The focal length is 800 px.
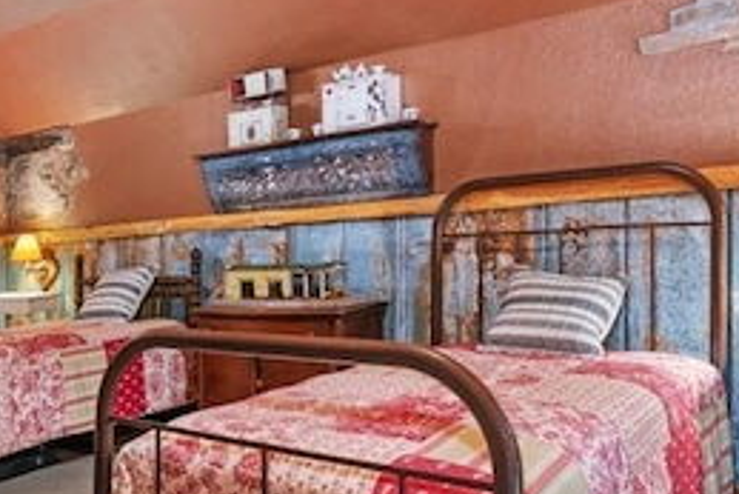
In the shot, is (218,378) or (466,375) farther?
(218,378)

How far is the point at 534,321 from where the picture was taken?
3.51 metres

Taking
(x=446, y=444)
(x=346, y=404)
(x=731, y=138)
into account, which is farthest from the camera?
(x=731, y=138)

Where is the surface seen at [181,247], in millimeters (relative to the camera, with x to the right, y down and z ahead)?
(-1226, 3, 5003)

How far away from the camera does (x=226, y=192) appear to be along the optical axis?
15.6ft

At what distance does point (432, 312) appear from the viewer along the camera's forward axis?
4080mm

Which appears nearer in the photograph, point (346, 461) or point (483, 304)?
point (346, 461)

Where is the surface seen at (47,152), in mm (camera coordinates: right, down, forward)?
(-2407, -709, 5626)

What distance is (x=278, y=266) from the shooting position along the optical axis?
433 centimetres

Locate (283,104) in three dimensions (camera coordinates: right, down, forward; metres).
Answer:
(-0.52, -0.79, 4.55)

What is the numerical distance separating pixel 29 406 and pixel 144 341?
2.02m

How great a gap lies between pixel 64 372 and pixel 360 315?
1519 millimetres

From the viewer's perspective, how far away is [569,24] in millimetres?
3948

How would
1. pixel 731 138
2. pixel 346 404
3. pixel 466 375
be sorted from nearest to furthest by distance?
pixel 466 375, pixel 346 404, pixel 731 138

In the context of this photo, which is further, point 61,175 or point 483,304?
point 61,175

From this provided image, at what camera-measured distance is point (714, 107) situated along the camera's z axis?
3.72 meters

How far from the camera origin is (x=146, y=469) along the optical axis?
6.42 ft

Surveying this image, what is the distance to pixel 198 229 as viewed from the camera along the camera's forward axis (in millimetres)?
4907

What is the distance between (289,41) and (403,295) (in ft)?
4.97

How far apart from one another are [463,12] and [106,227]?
2746 mm

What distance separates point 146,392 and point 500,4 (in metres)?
2.58

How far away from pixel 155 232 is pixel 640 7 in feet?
9.66

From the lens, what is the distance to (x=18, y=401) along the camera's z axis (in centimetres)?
350
